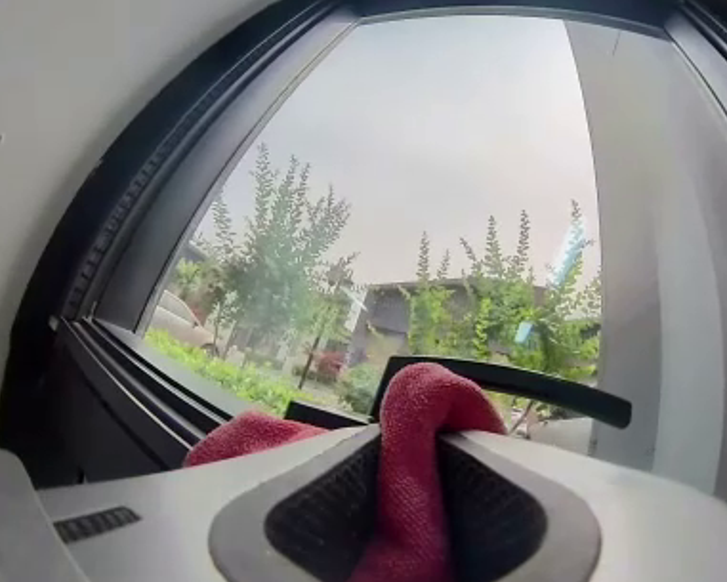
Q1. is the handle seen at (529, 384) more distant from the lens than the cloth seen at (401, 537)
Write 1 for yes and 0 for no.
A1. 1

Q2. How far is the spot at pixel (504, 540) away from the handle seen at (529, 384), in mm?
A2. 79 millimeters

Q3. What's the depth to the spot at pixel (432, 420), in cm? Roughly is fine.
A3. 9 centimeters

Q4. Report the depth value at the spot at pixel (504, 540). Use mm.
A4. 57 millimeters

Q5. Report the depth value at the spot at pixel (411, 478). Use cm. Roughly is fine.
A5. 9 centimeters

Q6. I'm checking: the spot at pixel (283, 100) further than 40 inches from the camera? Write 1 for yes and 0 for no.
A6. 0

